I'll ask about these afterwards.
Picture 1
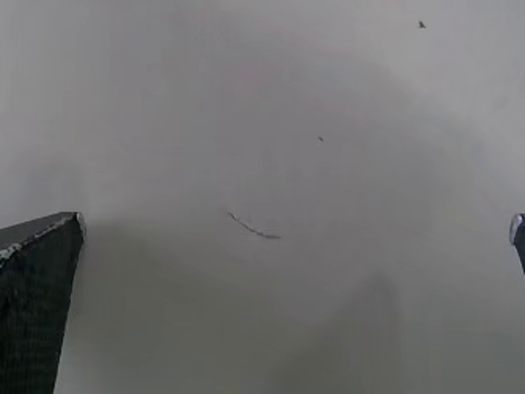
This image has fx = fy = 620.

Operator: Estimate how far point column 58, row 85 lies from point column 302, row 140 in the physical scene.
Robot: Taking depth into account, point column 302, row 140 and point column 58, row 85 are 0.046 metres apart.
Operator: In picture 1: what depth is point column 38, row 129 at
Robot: Seen from the camera, point column 38, row 129 lies at a depth of 0.105 metres.
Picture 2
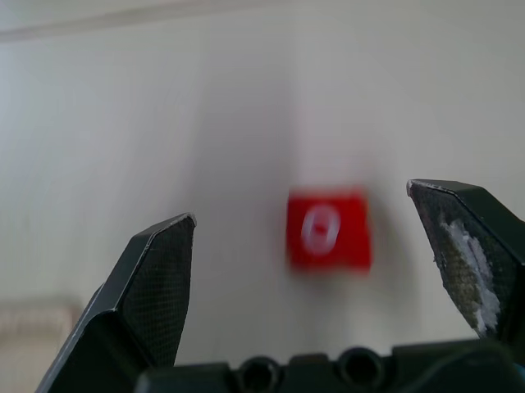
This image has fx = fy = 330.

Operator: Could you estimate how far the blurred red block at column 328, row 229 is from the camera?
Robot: The picture puts the blurred red block at column 328, row 229 at a depth of 0.111 metres.
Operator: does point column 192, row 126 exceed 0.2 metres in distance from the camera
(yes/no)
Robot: no
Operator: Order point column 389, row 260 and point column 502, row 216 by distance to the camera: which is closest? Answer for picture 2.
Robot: Of point column 502, row 216 and point column 389, row 260, the one nearer the lens is point column 502, row 216.
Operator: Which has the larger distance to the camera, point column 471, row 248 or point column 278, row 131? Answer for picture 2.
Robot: Between point column 278, row 131 and point column 471, row 248, the one that lies farther from the camera is point column 278, row 131.
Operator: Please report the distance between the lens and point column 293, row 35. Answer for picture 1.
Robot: Point column 293, row 35 is at a depth of 0.124 metres.
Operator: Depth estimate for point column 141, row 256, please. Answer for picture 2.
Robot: The camera sees point column 141, row 256 at a depth of 0.072 metres.
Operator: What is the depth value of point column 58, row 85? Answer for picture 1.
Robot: The picture puts point column 58, row 85 at a depth of 0.108 metres.
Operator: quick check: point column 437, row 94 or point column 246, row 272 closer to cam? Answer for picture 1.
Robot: For point column 437, row 94 versus point column 246, row 272, closer to the camera is point column 246, row 272.
